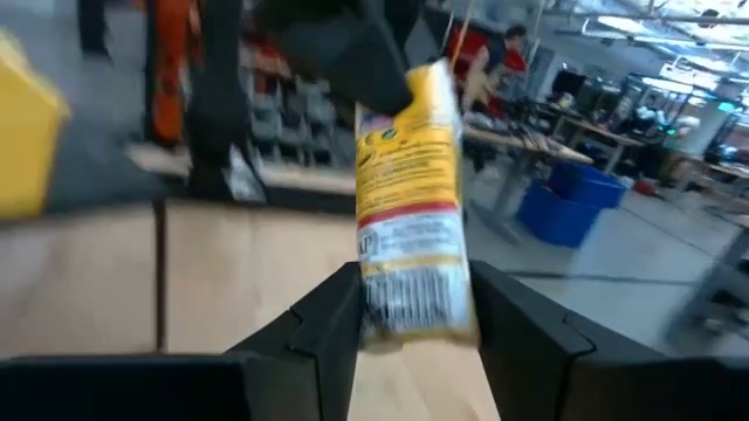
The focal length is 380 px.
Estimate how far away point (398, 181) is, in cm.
9.9
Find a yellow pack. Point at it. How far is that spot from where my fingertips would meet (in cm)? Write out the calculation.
Where the fingertips would meet: pixel (412, 276), depth ≈ 10.9 cm
Yellow pack: pixel (410, 208), depth ≈ 9.5 cm
Forward = object depth - fingertip depth = 9.5 - 10.9 = -1.4 cm
Right of the fingertips ≈ -0.2 cm
Down from the fingertips ≈ -1.9 cm
Straight-line distance = √(forward² + right² + down²) = √((-1.4)² + (-0.2)² + (-1.9)²) = 2.4 cm
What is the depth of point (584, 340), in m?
0.061
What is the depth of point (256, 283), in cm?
37.3
